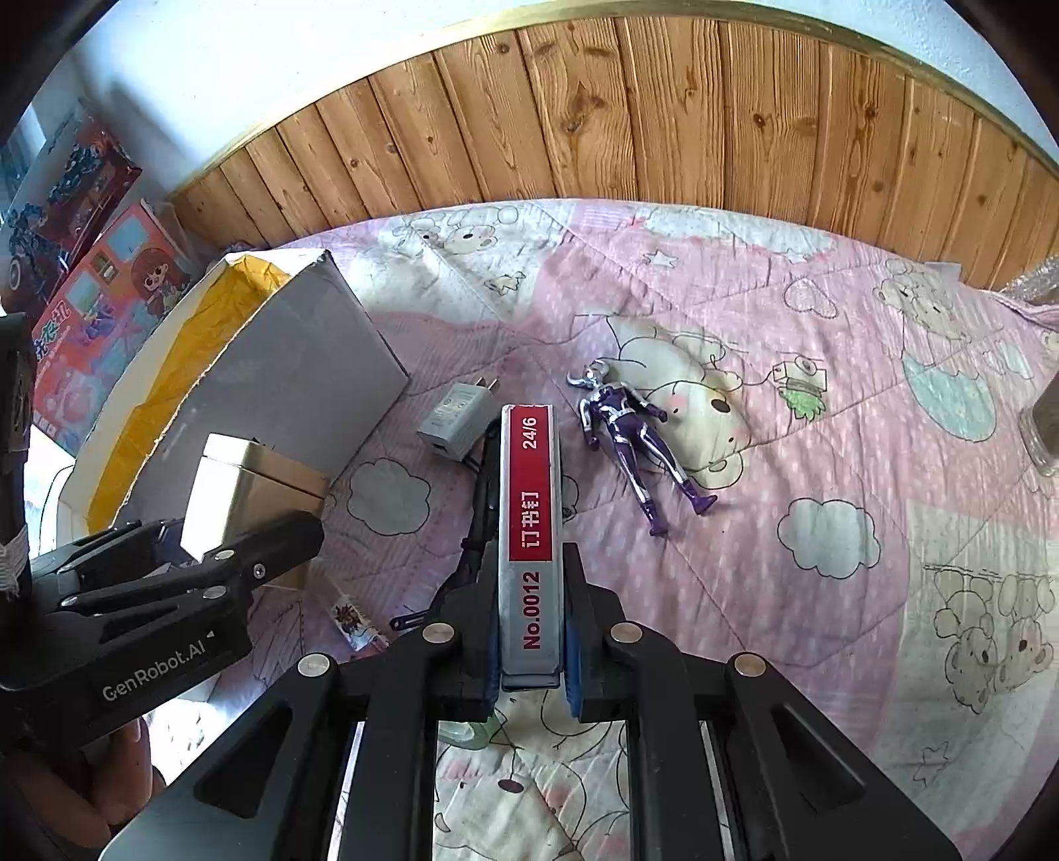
Operator: Which one is more distant from the lens: the slim staple box or the charger? Answer in JSON.
Robot: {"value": "charger"}
Operator: Tell me if the charger would slide into a 110 mm opening without touching the sides. Answer in JSON.
Robot: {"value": true}
Operator: Please tell me the depth of the soft pink quilt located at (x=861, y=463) as seen from the camera. [millimetres] Answer in JSON.
Robot: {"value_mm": 156}
